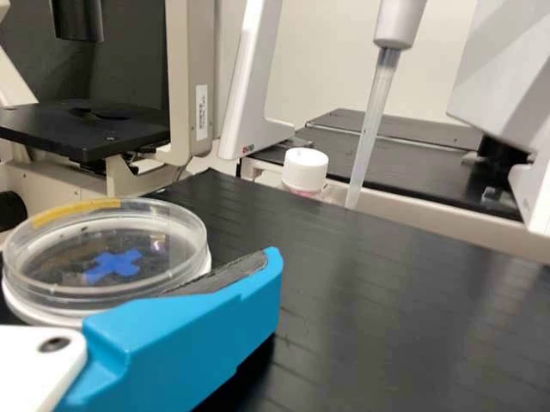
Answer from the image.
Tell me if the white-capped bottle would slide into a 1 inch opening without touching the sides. No.
